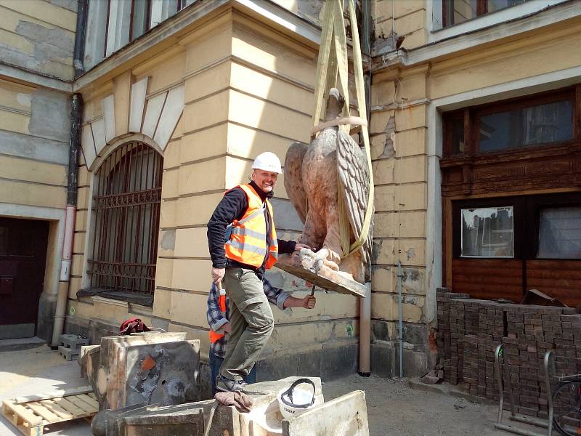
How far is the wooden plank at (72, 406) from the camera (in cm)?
426.6
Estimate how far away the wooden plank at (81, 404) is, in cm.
439.1
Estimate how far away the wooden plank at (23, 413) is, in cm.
400.8
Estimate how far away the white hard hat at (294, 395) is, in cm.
294.9
